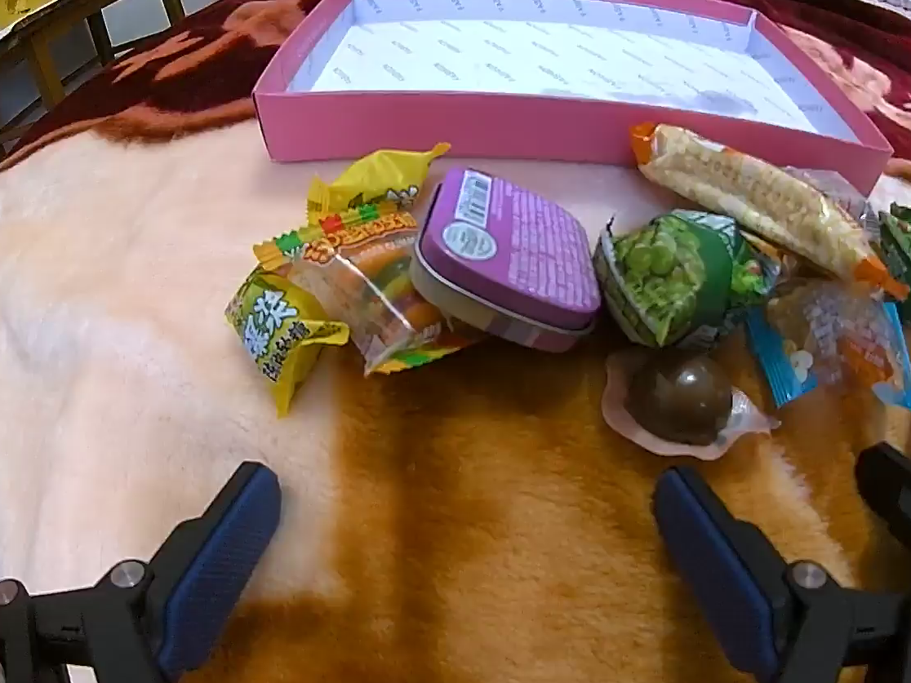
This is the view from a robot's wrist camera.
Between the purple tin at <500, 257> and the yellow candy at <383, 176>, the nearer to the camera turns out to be the purple tin.
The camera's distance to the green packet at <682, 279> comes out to 10.8 cm.
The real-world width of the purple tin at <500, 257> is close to 4.4 cm.
